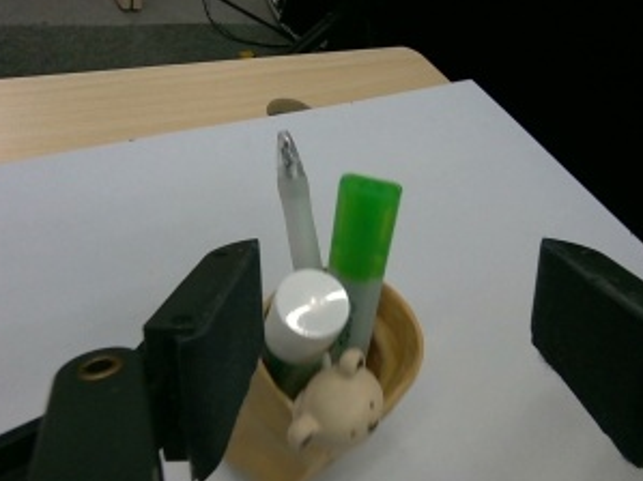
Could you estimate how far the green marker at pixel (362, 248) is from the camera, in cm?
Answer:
~18.1 centimetres
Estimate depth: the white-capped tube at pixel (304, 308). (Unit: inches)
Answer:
~6.2 inches
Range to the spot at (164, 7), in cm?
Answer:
~166.0 centimetres
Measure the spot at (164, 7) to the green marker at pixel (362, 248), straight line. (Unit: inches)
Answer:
~70.0 inches
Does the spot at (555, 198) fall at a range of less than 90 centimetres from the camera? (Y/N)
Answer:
Y
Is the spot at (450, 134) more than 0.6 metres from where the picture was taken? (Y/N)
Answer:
N
